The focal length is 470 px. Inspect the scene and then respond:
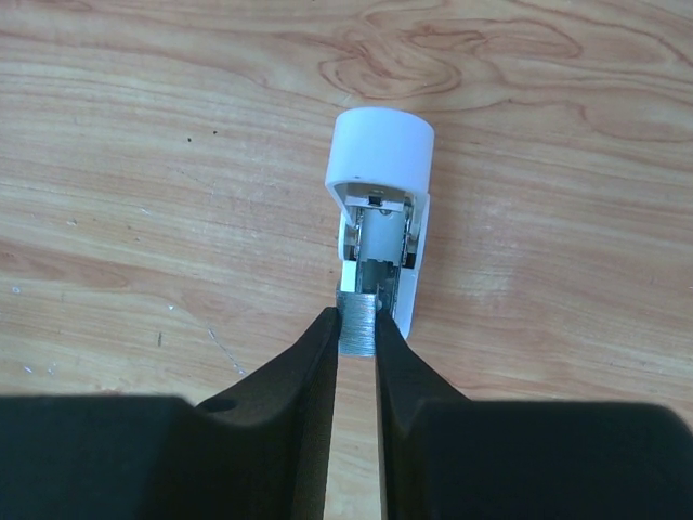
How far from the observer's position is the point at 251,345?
0.648 feet

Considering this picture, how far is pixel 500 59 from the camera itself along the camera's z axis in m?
0.144

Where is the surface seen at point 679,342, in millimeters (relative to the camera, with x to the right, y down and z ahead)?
(126, 31, 167)

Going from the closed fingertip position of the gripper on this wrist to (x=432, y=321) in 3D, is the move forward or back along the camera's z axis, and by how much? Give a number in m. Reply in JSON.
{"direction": "forward", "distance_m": 0.031}

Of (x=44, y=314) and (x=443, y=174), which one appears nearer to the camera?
(x=443, y=174)

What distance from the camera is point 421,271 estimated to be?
0.174 m

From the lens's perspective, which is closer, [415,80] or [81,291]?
[415,80]

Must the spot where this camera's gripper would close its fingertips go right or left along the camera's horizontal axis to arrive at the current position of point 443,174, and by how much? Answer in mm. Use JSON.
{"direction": "right", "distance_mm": 30}

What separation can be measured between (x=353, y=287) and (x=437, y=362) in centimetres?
6.0

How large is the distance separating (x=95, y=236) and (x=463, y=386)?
0.160 m

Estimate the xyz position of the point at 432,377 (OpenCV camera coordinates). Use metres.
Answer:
(0.017, 0.023, 0.090)

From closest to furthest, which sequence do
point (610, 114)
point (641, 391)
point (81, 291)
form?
point (610, 114) < point (641, 391) < point (81, 291)

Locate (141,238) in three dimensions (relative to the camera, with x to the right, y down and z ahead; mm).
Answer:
(-80, -8, 188)

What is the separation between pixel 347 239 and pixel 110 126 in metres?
0.099

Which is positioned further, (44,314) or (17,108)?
(44,314)

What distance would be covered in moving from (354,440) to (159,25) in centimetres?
17.8

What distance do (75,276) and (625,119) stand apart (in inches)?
8.51

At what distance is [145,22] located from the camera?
159 mm

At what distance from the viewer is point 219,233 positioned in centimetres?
18.2

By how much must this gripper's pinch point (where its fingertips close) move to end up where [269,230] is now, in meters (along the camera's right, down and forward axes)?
(-0.033, -0.030, 0.029)

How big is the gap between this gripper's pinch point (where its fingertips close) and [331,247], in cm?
3.7

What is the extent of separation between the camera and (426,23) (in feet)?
0.473

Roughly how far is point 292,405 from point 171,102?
0.433 feet

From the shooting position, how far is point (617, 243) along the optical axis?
0.519ft

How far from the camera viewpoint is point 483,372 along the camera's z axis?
18.5 cm

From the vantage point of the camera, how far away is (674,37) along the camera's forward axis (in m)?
0.134

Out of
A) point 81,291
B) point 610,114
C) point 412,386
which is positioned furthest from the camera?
point 81,291
